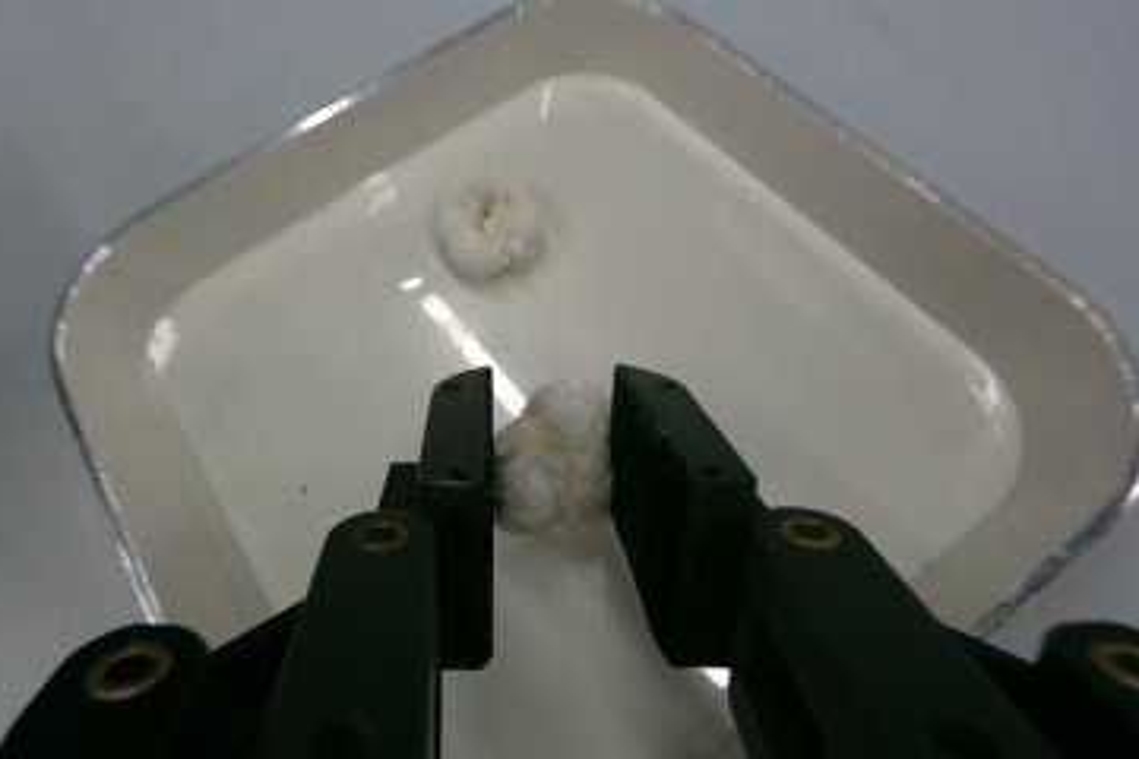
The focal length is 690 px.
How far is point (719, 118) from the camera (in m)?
0.149
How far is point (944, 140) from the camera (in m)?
0.149
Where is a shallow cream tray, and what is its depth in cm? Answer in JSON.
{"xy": [909, 374], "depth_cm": 12.3}
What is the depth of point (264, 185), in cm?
15.0
